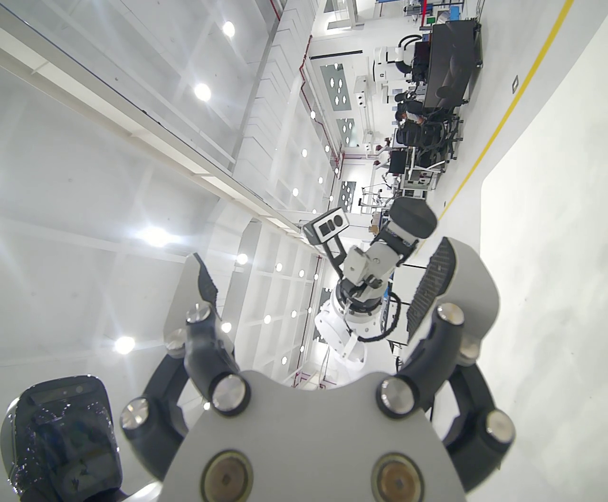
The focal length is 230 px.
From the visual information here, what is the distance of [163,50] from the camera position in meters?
3.264

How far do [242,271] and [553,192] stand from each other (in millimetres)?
5325

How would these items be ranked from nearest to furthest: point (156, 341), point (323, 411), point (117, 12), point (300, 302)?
point (323, 411)
point (117, 12)
point (156, 341)
point (300, 302)

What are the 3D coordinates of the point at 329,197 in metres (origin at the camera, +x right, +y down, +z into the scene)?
(0.891, -1.520, 8.237)

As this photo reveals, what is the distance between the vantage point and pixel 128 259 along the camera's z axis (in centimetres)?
324.8

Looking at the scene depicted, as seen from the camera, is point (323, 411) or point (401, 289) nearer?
point (323, 411)

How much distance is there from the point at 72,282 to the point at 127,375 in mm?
1747

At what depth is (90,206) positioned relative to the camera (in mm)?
2743

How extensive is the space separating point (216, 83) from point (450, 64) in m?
4.037

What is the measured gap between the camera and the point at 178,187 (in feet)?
12.629

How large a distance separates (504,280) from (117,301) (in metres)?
4.255

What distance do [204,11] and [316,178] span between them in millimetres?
4950

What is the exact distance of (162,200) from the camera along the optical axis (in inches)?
143.01

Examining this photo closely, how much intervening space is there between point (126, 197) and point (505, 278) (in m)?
4.069

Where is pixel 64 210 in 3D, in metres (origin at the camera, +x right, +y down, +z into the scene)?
(-2.886, -0.347, 2.498)

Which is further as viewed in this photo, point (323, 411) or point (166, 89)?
point (166, 89)

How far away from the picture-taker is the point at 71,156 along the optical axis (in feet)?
8.184

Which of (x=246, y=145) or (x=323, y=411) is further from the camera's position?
(x=246, y=145)

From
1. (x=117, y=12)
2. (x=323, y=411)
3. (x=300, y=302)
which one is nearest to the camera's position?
(x=323, y=411)

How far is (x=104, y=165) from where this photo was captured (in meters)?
2.847

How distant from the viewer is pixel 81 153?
259.0cm

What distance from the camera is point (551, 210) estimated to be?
12.90 inches

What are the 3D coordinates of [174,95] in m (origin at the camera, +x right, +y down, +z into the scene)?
(-2.170, -2.368, 3.595)
